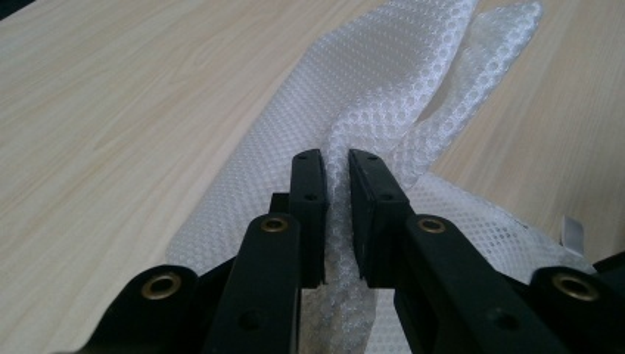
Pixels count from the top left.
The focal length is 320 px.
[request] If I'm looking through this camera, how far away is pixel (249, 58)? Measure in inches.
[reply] Estimated at 10.4 inches.
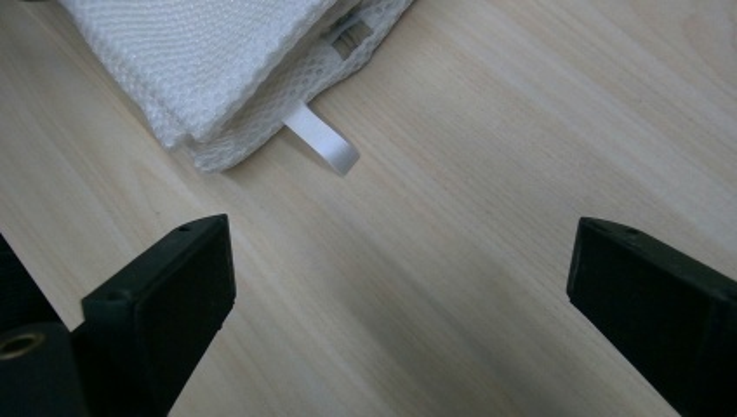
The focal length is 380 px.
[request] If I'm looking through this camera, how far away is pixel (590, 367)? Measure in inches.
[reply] Estimated at 4.8 inches.
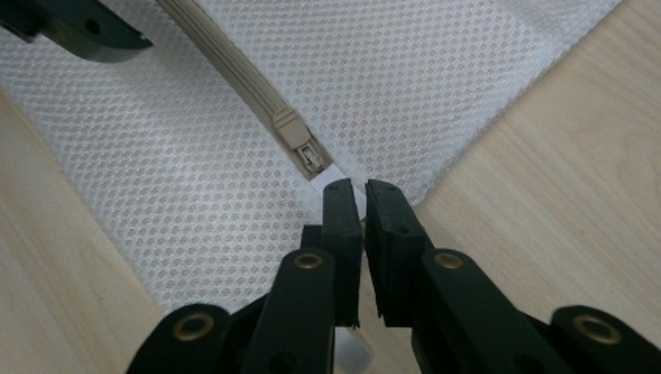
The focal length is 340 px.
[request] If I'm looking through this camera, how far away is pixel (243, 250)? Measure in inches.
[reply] Estimated at 4.9 inches.
